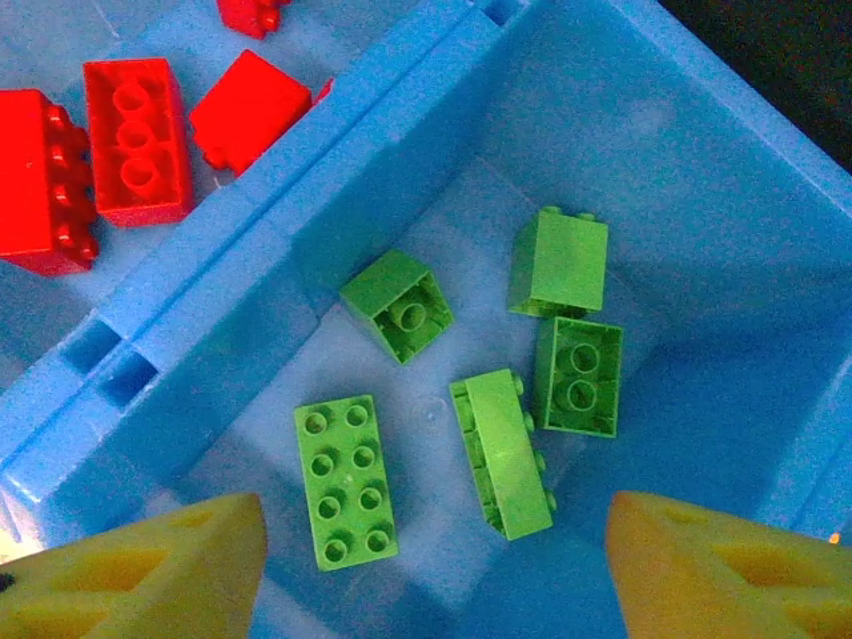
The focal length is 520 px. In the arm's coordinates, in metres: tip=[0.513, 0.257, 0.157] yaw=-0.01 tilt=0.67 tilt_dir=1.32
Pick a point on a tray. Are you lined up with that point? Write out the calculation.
Tray: pixel (333, 148)
Where the gripper would land if it went straight down: (381, 467)
Gap right in the picture ≈ -0.020 m
Gap up in the picture ≈ 0.084 m
Picture right, in the arm's axes = (cos(yaw), sin(yaw)) = (cos(-0.01), sin(-0.01)) = (1.000, -0.010)
Picture up, in the arm's axes = (-sin(yaw), cos(yaw)) = (0.010, 1.000)
Move = gap right * picture right + gap up * picture up = -0.020 * (1.000, -0.010) + 0.084 * (0.010, 1.000) = (-0.019, 0.084) m
Target = tip + move = (0.513, 0.257) + (-0.019, 0.084) = (0.494, 0.341) m
Length of the move = sqrt((-0.019)^2 + 0.084^2) = 0.086 m
Lined up (within 0.02 m)? 0.086 >= 0.02, so no
